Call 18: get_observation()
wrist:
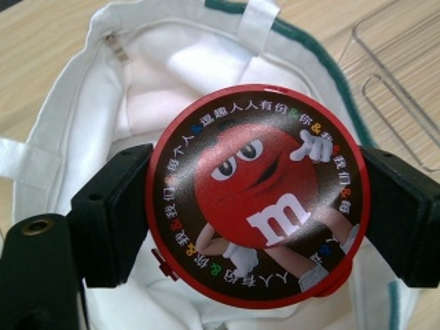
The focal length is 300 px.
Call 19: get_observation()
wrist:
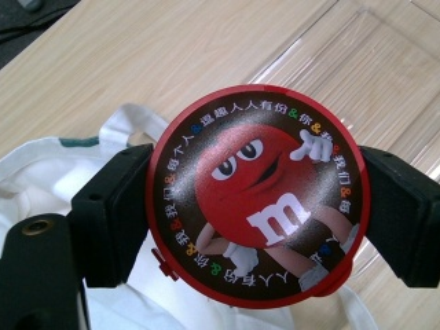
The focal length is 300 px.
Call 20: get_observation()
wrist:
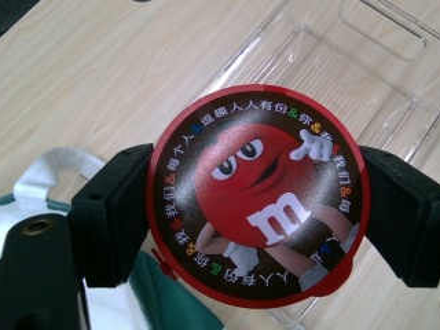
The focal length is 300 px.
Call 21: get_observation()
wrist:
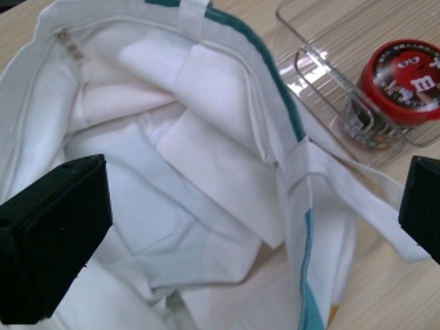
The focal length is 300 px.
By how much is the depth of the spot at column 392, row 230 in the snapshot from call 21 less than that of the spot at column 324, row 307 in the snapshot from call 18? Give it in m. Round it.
0.05 m
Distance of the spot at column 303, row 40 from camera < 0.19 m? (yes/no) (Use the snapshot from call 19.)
No
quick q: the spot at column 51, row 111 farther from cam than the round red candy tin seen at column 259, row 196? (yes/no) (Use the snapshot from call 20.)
Yes
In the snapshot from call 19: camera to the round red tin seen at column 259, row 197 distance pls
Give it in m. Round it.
0.09 m
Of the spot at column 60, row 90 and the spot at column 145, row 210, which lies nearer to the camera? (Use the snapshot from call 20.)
The spot at column 145, row 210
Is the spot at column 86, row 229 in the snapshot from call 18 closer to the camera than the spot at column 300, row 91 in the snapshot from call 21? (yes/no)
Yes
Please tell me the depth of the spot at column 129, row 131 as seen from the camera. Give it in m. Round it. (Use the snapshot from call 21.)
0.29 m
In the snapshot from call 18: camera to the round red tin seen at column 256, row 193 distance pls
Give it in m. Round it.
0.09 m
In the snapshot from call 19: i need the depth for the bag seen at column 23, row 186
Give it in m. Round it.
0.30 m
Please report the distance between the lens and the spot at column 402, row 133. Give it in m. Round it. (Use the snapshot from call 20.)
0.30 m
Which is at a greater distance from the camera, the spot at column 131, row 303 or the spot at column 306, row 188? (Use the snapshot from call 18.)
The spot at column 131, row 303
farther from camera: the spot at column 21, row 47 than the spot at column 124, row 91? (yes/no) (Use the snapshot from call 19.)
Yes
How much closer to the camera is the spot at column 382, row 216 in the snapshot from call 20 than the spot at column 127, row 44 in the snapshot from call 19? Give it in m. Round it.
0.27 m
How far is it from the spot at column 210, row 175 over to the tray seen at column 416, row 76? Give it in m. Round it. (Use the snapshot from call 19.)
0.32 m
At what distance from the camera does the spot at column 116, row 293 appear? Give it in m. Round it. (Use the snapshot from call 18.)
0.20 m
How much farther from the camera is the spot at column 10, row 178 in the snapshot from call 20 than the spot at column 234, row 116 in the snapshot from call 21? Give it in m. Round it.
0.06 m
